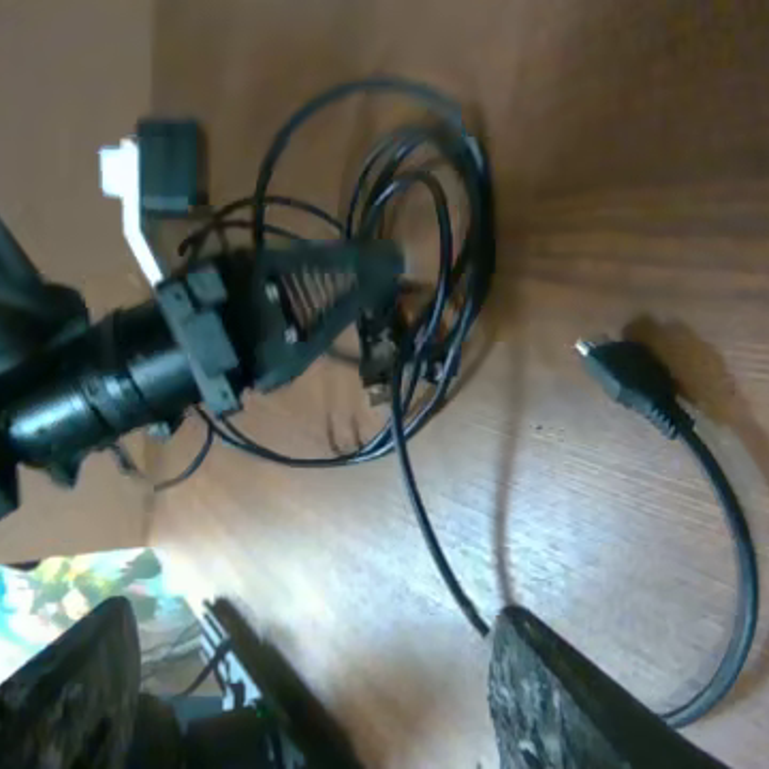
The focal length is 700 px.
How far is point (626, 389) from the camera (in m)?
0.25
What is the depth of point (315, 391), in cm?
51.4
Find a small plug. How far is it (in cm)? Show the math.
Position in the image: (620, 364)
Edges: (617, 401), (658, 360)
Size in pixels = √((658 - 617)² + (401 - 360)²) = 58 px
Real size ≈ 2.2 cm
Depth = focal length · real size / size in pixels = 700 · 2.2 / 58 = 26.6 cm
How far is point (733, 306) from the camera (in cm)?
23.0
